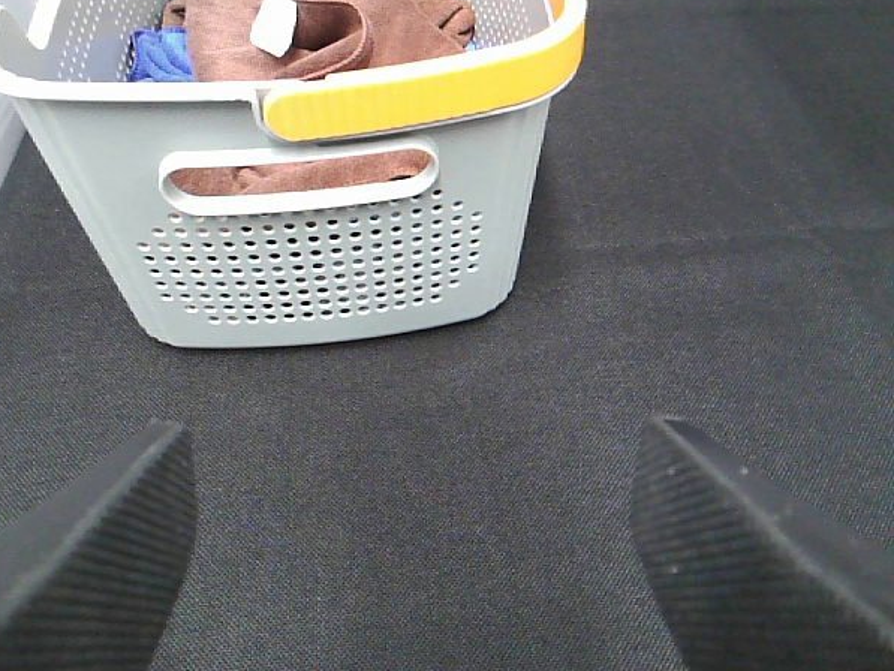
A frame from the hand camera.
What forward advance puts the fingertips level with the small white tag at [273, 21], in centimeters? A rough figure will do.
38 centimeters
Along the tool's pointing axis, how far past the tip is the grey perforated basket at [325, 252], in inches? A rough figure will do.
10 inches
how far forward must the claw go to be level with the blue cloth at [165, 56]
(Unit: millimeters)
412 millimeters
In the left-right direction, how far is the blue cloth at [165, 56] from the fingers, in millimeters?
157 millimeters to the left
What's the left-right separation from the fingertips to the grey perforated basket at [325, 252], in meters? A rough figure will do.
0.04 meters to the left
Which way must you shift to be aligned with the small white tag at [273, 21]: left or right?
left
